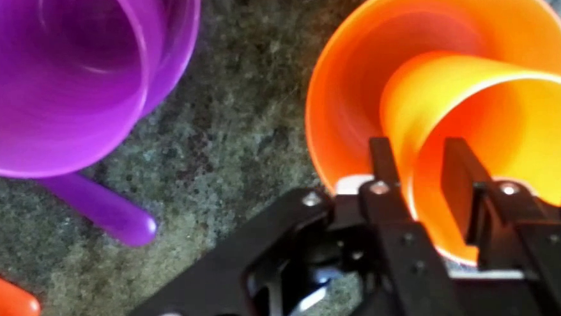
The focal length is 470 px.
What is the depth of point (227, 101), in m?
0.237
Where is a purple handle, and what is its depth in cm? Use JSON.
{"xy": [104, 210], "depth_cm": 24.2}
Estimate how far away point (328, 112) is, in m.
0.219
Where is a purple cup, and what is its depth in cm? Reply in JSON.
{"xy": [34, 57], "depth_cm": 19.5}
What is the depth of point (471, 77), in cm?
17.2
